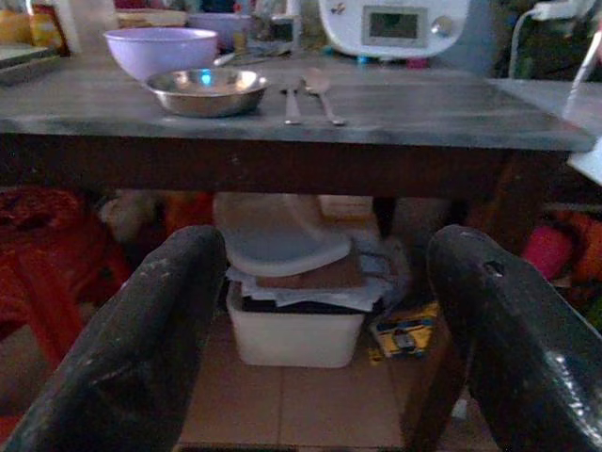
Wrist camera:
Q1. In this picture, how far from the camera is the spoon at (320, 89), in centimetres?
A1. About 50.8 cm.

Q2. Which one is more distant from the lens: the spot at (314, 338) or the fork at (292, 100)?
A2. The spot at (314, 338).

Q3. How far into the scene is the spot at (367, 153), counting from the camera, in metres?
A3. About 0.410 m.

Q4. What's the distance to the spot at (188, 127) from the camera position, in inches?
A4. About 15.2 in.

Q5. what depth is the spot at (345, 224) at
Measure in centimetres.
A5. About 98.8 cm.

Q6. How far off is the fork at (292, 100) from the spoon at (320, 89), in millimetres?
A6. About 61 mm.

